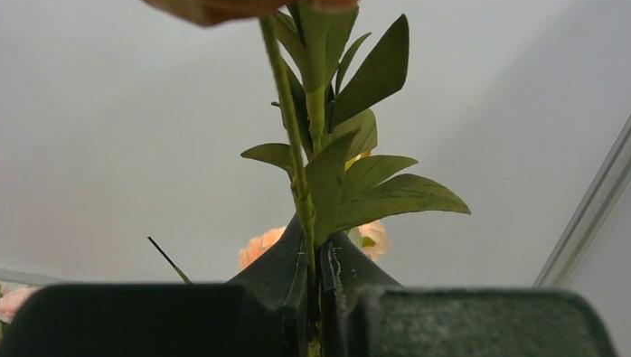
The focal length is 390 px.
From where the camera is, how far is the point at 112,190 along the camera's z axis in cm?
63.2

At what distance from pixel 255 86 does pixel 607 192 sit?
54.3 centimetres

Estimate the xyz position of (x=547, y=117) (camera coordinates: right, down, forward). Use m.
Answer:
(0.330, -0.086, 0.548)

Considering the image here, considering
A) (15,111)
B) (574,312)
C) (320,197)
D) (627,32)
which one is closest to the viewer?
(574,312)

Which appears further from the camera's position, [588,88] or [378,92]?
[588,88]

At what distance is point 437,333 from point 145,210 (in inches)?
26.82

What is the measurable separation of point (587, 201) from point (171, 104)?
0.646m

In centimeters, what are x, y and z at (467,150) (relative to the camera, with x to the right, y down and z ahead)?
(22.6, -4.2, 57.7)

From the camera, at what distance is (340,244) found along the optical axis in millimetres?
106

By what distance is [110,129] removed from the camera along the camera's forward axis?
1.911 ft

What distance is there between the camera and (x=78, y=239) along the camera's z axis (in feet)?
2.233

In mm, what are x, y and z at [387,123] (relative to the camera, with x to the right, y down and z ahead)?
(104, -80, 564)

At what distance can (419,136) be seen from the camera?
571mm

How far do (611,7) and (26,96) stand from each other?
80.2 cm

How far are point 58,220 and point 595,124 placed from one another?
85.9 centimetres

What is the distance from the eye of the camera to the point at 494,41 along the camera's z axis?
0.504 meters

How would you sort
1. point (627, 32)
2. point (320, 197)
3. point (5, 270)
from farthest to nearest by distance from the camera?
point (5, 270) > point (627, 32) > point (320, 197)

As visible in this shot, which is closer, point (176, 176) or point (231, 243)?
point (176, 176)

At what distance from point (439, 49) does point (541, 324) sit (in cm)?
53.5

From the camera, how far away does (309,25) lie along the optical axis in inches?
3.77

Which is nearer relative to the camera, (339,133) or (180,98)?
(339,133)

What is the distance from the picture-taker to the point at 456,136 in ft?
1.863

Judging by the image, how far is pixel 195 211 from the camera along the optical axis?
64.3 cm
